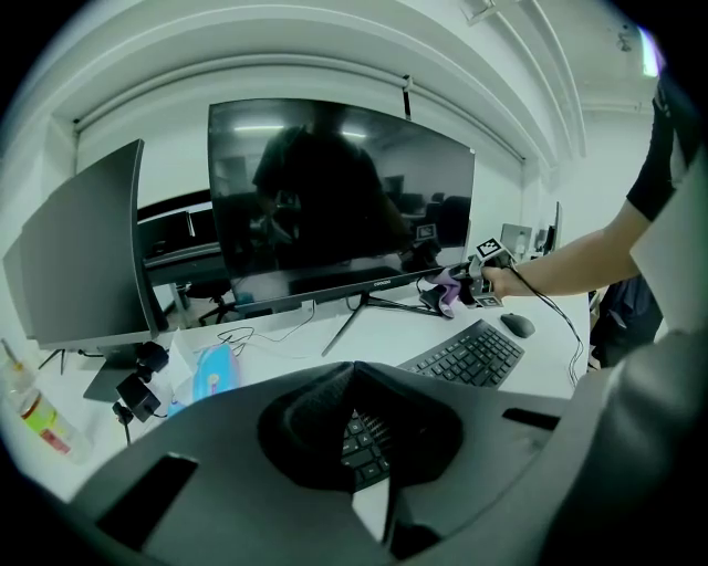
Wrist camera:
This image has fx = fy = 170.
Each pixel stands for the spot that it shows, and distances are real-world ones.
Can you estimate how far pixel x=399, y=155 is from pixel x=430, y=182? Roughly is fine.
Answer: 0.11 meters
How far back from the lens is pixel x=430, y=182? Roughly is fine.
Answer: 0.34 meters
How far away does pixel x=498, y=222 sit from the point where this was shot? Roughly is fine.
Answer: 1.21 meters
Judging from the image, how far is pixel x=374, y=302 from pixel x=278, y=359? Roughly is fine.
Answer: 0.30 meters
Could you check if pixel x=330, y=304 is closer to the camera than 0.7 meters?
Answer: Yes
How much distance separates the camera from pixel x=399, y=155? Roughly is fine.
Answer: 0.29 meters
Checking: how far is pixel x=478, y=290 from pixel x=498, y=222? Roughly is fine.
Answer: 1.46 meters
Checking: how far is pixel x=478, y=290 from my camera right now? Roughly is fine.
Answer: 0.34 meters
